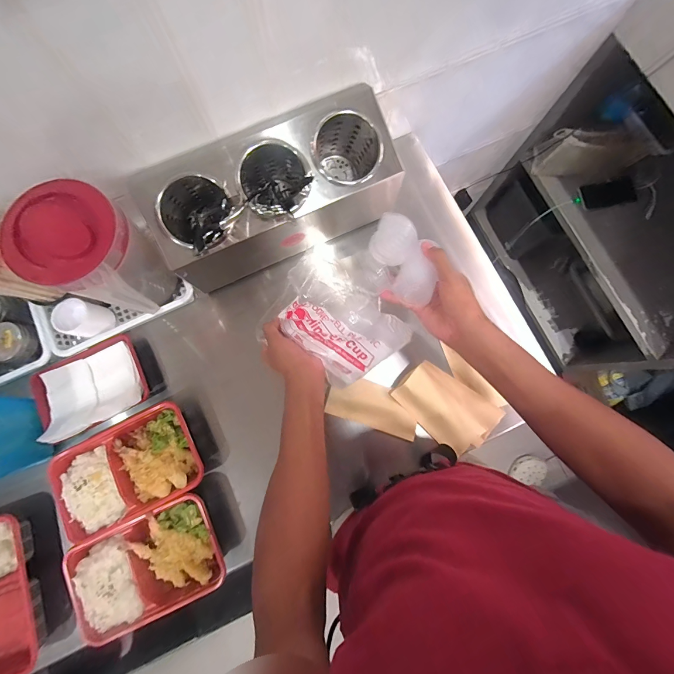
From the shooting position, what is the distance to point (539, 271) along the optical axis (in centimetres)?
125.1

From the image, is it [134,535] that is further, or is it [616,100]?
[616,100]

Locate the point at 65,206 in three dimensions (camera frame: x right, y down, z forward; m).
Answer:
(-0.334, -0.162, 0.391)

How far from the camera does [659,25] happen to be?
1.810ft

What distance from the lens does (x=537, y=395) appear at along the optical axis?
0.357m

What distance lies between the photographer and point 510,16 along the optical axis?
0.507m

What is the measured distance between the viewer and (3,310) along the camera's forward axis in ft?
1.707

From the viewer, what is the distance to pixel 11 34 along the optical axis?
27.9cm

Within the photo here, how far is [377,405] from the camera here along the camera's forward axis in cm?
56.6

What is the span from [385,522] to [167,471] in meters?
0.359

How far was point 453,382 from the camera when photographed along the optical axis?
0.567 m

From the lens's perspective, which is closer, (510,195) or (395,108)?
(395,108)

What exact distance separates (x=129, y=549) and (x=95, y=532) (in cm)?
6.2

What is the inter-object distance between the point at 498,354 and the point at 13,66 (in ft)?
1.866

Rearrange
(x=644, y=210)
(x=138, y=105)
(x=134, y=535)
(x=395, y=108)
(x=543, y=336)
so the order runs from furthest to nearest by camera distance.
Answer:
(x=543, y=336) → (x=644, y=210) → (x=395, y=108) → (x=134, y=535) → (x=138, y=105)

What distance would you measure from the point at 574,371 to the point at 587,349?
0.294ft

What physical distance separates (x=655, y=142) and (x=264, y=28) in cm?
109.2

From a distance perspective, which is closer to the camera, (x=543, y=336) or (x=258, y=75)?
(x=258, y=75)

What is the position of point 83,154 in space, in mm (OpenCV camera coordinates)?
(-319, -232, 397)

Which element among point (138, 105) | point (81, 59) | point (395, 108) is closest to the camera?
point (81, 59)

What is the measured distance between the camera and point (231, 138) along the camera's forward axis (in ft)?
1.567

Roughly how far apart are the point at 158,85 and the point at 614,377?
4.689 ft

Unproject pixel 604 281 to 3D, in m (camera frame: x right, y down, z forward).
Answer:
(0.763, -0.163, 0.936)
